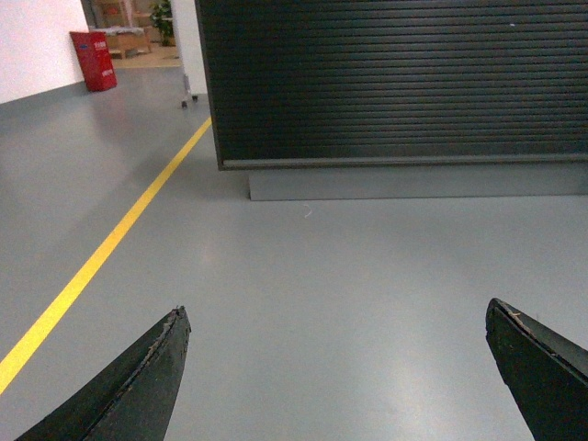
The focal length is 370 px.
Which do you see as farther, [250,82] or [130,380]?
[250,82]

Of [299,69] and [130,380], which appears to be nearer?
[130,380]

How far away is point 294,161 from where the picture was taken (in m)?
1.291

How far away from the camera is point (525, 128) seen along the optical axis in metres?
1.232

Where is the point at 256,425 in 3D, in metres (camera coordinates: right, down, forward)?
(-0.084, 0.367, 0.670)

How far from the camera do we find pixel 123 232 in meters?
1.250

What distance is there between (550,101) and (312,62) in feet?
2.588

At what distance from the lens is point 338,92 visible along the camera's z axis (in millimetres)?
1174

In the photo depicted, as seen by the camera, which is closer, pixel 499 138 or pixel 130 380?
pixel 130 380

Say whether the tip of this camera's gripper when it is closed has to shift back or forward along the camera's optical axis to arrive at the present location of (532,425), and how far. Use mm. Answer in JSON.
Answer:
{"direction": "back", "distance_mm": 19}

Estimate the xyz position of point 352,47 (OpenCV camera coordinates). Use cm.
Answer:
(15.1, -54.8, 110.8)

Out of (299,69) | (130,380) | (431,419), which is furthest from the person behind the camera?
(299,69)

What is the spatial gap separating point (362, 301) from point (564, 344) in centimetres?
89.1

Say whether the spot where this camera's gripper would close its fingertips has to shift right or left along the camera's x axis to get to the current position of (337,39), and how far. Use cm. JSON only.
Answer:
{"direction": "right", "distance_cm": 9.6}

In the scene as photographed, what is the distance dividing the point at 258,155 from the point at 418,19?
64.7cm

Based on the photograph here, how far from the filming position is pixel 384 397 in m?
0.717

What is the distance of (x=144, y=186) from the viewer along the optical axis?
1.577 meters

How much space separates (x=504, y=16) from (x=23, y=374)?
1.545 m

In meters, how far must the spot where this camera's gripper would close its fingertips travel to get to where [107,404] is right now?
0.057

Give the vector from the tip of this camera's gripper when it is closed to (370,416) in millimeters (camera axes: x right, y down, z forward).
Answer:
(119, 334, 584)

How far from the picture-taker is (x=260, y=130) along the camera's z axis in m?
1.235

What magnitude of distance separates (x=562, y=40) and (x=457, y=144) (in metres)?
0.409

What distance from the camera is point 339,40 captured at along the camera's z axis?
1.099 meters

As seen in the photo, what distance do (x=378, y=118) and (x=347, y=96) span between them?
0.408 feet

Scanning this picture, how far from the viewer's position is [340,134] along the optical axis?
124.2 centimetres

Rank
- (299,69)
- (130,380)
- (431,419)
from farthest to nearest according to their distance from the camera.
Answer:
(299,69), (431,419), (130,380)

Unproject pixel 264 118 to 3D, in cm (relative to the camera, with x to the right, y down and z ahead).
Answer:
(-12.8, -36.1, 121.7)
